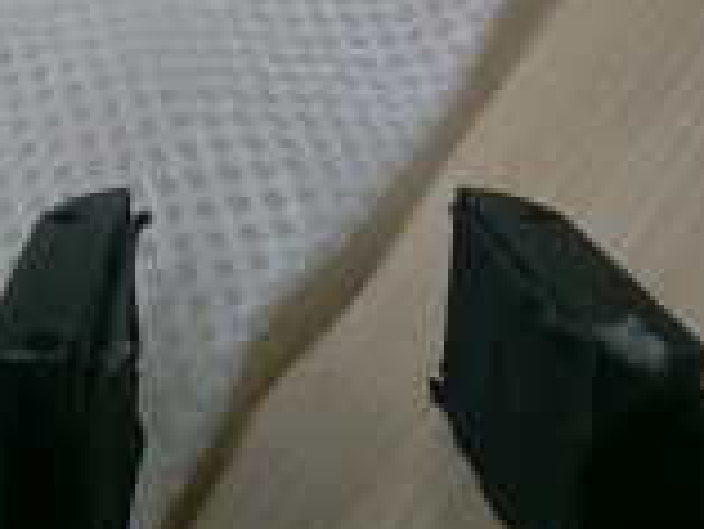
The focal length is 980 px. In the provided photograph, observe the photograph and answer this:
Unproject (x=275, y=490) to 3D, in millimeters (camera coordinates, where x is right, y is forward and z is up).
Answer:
(-10, 124, -28)

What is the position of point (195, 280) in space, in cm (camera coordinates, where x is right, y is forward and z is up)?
(-2.1, 12.6, -0.2)

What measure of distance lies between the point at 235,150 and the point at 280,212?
0.012 meters

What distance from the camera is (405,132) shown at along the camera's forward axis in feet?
0.479

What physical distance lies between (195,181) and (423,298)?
36 mm

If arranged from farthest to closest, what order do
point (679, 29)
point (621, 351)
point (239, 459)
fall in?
point (679, 29), point (239, 459), point (621, 351)

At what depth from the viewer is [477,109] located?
0.148 m

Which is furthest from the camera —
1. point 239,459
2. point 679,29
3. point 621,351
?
point 679,29

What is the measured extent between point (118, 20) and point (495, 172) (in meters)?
0.064

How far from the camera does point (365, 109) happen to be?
0.480ft

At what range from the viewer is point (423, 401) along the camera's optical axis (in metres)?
0.131

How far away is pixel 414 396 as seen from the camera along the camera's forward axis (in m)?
0.131

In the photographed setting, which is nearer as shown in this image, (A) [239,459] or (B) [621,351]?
(B) [621,351]

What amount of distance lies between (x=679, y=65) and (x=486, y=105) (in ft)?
0.098

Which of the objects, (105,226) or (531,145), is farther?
(531,145)

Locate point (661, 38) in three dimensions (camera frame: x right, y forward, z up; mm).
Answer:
(47, 155, 35)

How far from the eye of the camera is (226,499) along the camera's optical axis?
0.123m

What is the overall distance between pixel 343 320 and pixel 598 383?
0.211 ft

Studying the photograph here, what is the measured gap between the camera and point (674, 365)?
7.4 centimetres

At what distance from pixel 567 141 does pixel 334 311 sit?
0.043 metres

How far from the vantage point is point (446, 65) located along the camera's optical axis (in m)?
0.151

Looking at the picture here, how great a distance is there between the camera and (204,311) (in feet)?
0.403
